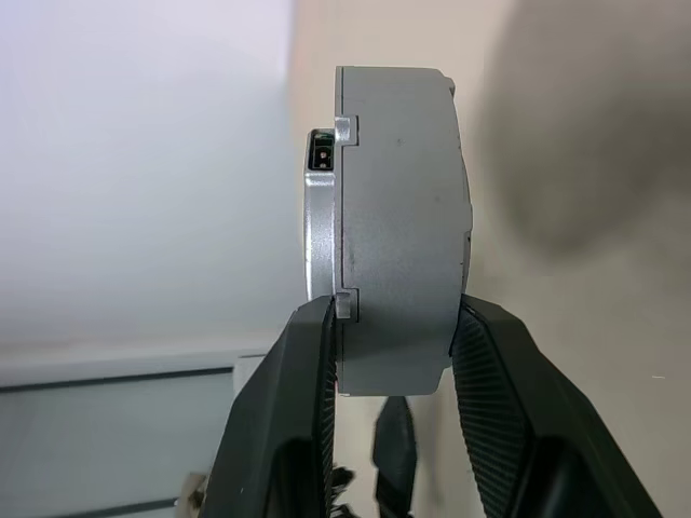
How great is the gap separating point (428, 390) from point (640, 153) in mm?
90

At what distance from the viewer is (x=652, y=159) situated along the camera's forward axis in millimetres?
116

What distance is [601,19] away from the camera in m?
0.129

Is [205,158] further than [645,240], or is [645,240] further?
[205,158]

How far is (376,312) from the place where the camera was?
88mm

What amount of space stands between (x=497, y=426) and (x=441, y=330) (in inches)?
0.93

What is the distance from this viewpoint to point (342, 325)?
0.089m

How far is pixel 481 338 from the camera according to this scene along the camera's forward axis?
7.7cm

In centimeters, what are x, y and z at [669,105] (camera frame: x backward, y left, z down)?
(-11.1, -8.6, -4.0)

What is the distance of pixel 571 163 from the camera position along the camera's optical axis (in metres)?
0.143

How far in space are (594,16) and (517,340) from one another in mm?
117

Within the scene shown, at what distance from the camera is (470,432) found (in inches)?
3.27

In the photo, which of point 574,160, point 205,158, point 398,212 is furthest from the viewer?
point 205,158

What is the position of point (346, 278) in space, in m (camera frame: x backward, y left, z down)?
(-0.086, -0.001, 0.004)

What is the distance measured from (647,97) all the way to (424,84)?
67 millimetres

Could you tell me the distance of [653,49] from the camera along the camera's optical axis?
0.373ft

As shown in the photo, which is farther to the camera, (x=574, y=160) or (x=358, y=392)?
(x=574, y=160)

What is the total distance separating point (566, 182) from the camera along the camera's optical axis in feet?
0.478

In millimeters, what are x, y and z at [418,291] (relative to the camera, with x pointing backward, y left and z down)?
(-86, -16, 7)

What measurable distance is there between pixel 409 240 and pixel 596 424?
1.72 inches

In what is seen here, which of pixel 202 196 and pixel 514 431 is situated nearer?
pixel 514 431

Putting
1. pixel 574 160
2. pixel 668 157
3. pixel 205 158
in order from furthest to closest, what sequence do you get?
pixel 205 158 → pixel 574 160 → pixel 668 157
